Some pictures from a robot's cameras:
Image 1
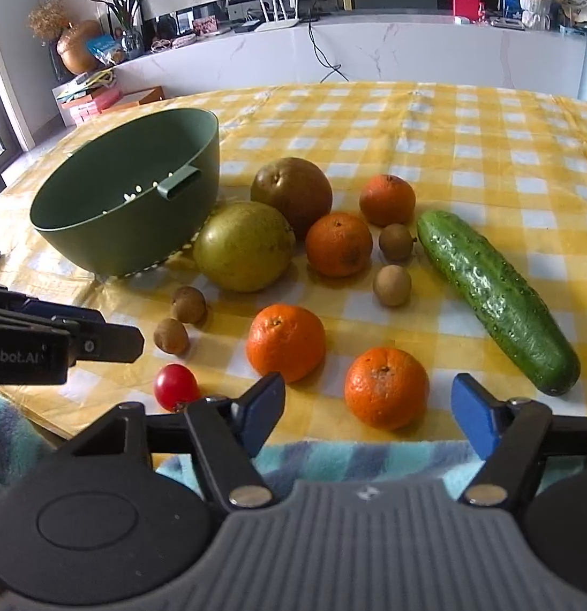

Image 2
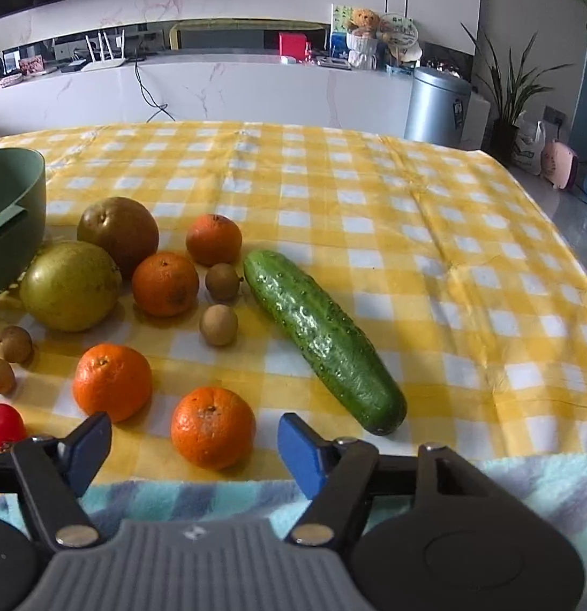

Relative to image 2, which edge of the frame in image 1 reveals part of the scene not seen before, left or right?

Left

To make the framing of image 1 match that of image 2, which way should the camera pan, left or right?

Right

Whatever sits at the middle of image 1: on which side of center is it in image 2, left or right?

Left

